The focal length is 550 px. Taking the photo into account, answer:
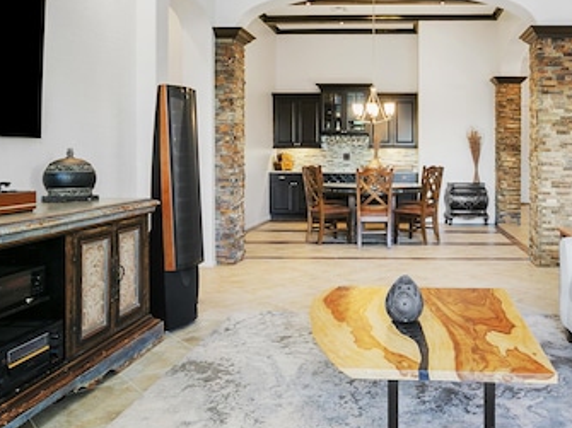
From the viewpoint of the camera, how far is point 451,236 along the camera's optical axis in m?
7.53

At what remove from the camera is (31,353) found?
7.98ft

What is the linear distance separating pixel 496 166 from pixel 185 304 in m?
6.46

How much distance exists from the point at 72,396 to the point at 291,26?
25.8ft

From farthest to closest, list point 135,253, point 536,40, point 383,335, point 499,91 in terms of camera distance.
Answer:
point 499,91 > point 536,40 > point 135,253 > point 383,335

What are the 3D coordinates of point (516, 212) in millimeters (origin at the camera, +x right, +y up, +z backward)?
(3794, 19, -8609)

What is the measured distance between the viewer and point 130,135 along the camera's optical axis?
4420 mm

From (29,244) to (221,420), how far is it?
44.7 inches

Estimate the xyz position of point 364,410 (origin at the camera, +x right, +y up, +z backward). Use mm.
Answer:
(344, -838, -2378)

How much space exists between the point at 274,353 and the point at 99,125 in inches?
78.6

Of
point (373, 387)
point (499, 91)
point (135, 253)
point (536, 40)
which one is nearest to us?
point (373, 387)

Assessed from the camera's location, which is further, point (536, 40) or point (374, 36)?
point (374, 36)

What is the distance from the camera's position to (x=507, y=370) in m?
1.58

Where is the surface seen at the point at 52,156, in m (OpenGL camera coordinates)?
(-1.33, 0.35, -3.52)

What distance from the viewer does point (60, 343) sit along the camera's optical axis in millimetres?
2625

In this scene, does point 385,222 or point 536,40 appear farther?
point 385,222

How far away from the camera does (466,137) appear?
8809 millimetres

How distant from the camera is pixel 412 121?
9.34 metres

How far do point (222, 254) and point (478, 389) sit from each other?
393cm

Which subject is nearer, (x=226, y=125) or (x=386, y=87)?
(x=226, y=125)

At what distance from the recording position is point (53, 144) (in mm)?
3519

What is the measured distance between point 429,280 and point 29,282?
3.27 m

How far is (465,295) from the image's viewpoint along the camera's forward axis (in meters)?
2.56
